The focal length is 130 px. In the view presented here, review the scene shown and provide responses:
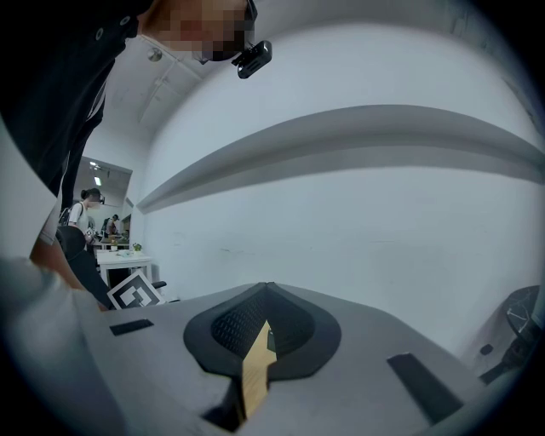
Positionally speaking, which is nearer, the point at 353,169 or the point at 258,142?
the point at 353,169

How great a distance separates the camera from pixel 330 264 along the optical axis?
0.43 metres

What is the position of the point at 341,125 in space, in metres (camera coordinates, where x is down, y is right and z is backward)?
(-0.342, 0.259, -0.392)

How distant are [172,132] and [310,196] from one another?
1.55 m

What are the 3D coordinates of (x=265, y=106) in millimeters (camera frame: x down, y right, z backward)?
(-486, -30, -464)

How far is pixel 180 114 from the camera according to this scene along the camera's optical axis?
1.05 meters

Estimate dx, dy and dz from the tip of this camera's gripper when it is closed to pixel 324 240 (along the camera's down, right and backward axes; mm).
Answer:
(36, 202, -348)

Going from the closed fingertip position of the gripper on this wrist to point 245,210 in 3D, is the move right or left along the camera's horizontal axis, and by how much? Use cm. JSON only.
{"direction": "left", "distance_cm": 12.4}

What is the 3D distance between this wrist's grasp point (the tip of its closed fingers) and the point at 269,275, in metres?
0.48

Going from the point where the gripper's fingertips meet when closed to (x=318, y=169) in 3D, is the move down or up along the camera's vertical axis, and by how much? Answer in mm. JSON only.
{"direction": "up", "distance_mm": 248}

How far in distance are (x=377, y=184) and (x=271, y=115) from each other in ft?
1.59

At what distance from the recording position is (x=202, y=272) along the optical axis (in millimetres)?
746

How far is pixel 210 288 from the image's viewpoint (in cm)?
70.1

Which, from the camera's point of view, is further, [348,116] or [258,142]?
[258,142]

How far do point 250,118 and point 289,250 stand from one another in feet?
1.96

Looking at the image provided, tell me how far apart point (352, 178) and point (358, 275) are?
0.35 metres

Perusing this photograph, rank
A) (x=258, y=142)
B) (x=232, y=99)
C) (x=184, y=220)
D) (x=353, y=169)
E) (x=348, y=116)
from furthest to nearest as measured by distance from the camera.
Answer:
(x=184, y=220)
(x=232, y=99)
(x=258, y=142)
(x=353, y=169)
(x=348, y=116)

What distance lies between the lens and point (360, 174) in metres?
0.42

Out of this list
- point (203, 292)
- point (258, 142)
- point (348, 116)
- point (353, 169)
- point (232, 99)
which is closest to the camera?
point (348, 116)

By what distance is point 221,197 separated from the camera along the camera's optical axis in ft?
2.36

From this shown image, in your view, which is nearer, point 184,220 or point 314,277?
point 314,277

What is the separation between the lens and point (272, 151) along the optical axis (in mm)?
587

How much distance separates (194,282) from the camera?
30.76 inches

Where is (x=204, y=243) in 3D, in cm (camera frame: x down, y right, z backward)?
(16.7, -42.5, -75.3)

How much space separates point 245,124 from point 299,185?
360 mm

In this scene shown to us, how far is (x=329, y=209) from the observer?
0.46 meters

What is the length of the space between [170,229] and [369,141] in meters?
1.52
